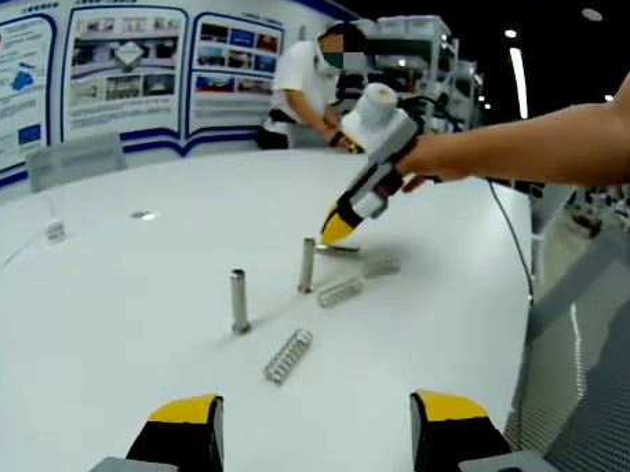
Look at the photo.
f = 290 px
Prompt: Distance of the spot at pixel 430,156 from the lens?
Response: 294 mm

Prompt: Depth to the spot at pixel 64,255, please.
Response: 318 mm

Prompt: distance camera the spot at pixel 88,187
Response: 663 mm

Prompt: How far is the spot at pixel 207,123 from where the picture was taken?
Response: 2269 mm

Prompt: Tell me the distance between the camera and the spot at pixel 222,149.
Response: 2485 mm

